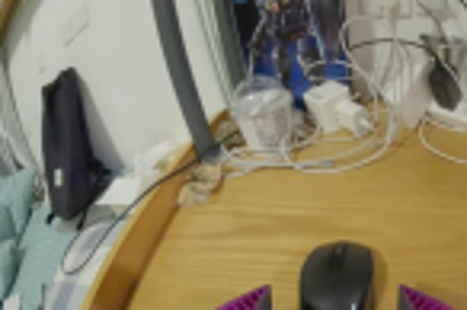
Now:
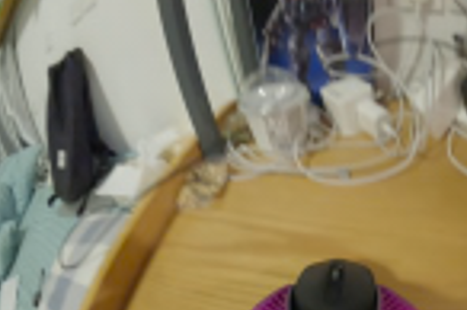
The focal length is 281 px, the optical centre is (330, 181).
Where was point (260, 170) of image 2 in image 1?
[252, 167]
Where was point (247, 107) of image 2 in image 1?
[238, 111]
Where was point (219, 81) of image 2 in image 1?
[209, 92]
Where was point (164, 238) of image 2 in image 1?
[166, 232]
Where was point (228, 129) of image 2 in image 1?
[220, 135]
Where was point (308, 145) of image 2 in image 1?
[294, 143]
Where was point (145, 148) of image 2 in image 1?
[141, 161]
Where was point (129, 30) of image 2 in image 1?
[121, 49]
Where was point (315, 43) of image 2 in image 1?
[295, 52]
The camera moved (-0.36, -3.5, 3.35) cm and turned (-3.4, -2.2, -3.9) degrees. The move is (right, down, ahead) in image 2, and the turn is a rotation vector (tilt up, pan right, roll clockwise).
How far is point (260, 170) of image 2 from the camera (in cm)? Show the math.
Match in image 1: (252, 167)
Lens distortion: small
With the camera's turn undone = (252, 167) rotated by (3.4, 2.2, 3.9) degrees = (265, 146)
Disparity in y = 146 - 170 = -24 px
Pixels from centre = 146 - 181 = -35 px
Depth = (focal length · move down - pixels from centre · move ahead) / disparity = (281 · (-3.5) - (-35) · 3.35) / (-24) = (-983.5 - (-117.25)) / (-24) = -866.25 / (-24) = 36.1 cm
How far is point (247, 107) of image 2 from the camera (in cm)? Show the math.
Match in image 1: (238, 111)
Lens distortion: too large to triangulate
Estimated depth ≈ 33.8 cm
